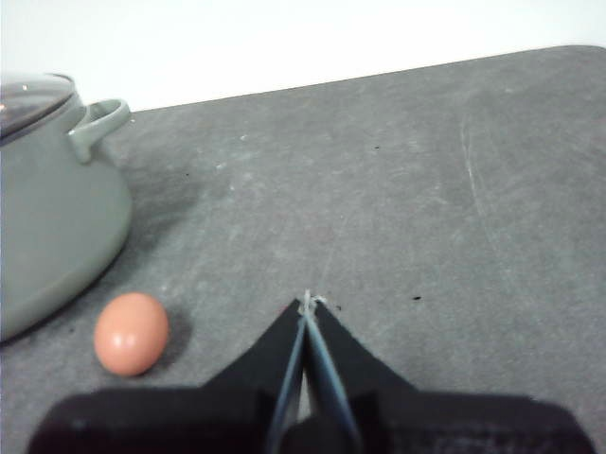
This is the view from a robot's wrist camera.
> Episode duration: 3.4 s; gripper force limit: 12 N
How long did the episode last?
3.4 s
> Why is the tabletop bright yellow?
The tabletop isn't yellow; it is dark grey.
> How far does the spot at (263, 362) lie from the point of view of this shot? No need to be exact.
9 centimeters.
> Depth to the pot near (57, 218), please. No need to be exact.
30 centimeters.
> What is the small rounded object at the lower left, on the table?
A brown egg
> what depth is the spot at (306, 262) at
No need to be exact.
34 centimeters.
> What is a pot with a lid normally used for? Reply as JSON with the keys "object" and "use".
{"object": "pot", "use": "cooking food"}
